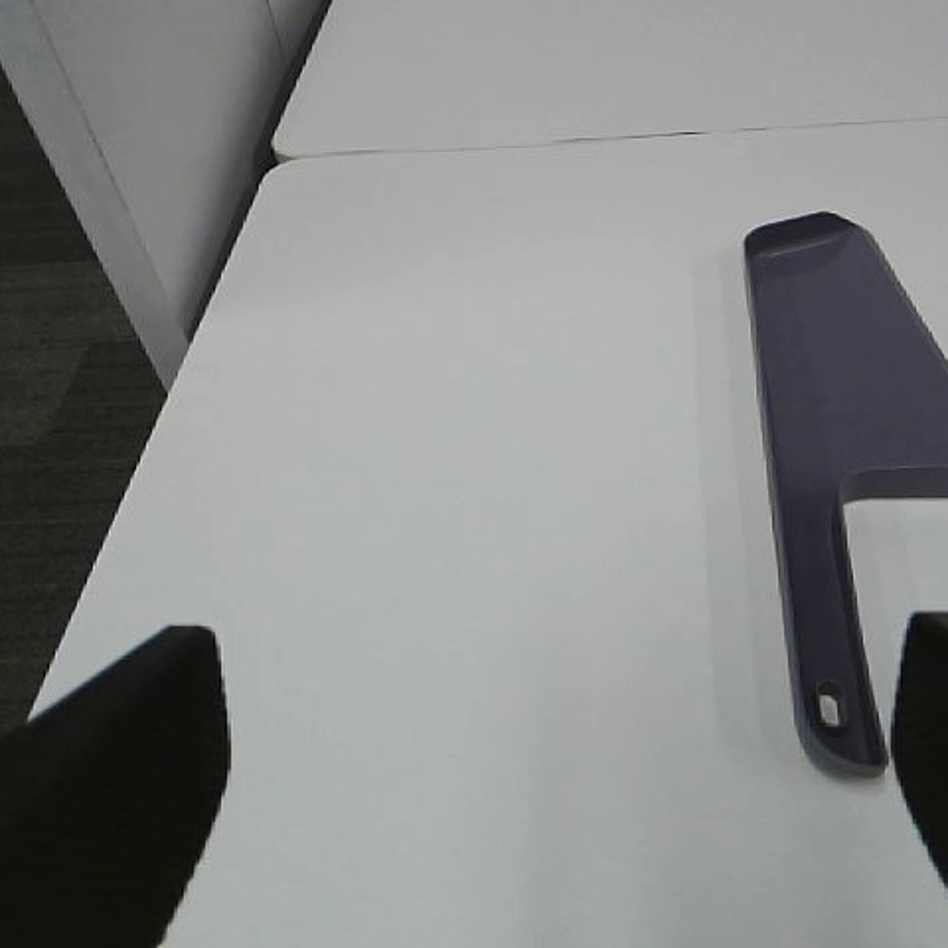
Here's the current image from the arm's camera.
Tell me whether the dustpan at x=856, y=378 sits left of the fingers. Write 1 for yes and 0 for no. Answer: 0
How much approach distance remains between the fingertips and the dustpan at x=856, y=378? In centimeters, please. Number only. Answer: 36.8
